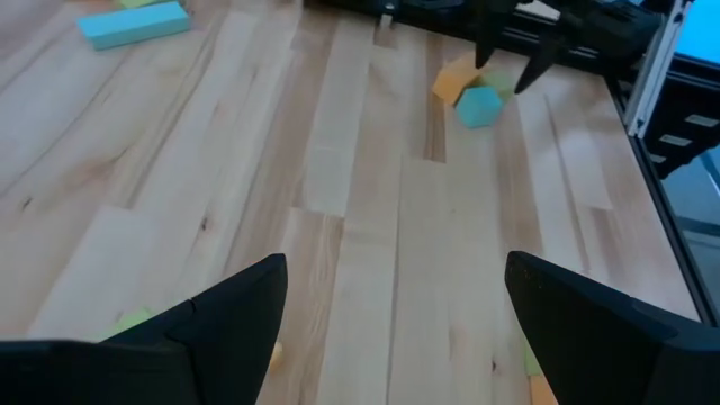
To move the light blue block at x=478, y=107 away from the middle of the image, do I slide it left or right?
right

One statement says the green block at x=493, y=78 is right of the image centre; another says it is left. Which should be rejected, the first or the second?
the second

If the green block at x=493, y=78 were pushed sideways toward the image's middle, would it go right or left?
left

